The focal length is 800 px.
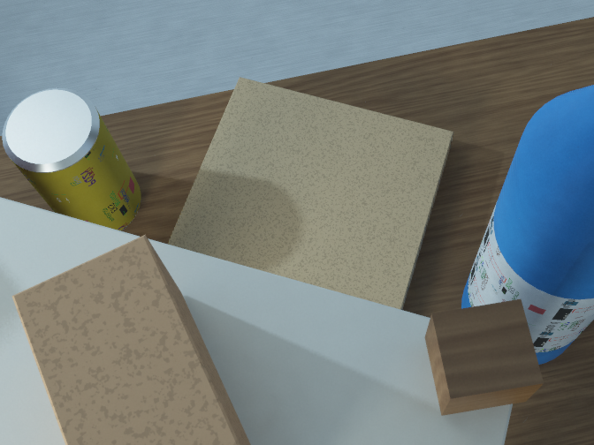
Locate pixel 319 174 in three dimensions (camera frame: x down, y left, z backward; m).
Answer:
(-0.038, -0.018, -0.621)

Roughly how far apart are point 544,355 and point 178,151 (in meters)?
0.334

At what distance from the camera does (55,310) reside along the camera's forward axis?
26.0 cm

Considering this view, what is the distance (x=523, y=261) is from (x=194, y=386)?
0.779ft

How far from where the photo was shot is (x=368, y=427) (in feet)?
0.980

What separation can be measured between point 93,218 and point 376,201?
0.214 metres

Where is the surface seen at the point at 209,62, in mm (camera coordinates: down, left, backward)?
(-345, 187, -1721)

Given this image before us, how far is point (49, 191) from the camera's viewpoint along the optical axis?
0.560 metres

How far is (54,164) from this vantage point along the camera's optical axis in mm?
531

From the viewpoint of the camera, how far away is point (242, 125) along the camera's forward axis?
2.111 ft

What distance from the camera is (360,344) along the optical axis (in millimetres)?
312

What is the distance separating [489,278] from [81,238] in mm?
259

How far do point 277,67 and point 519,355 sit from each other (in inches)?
58.42

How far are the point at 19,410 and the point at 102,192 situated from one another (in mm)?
288

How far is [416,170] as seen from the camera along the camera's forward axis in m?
0.616

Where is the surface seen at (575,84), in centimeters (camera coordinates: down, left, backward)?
(-11.8, -23.8, -66.9)

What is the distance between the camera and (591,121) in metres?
0.342

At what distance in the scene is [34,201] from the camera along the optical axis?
25.93 inches
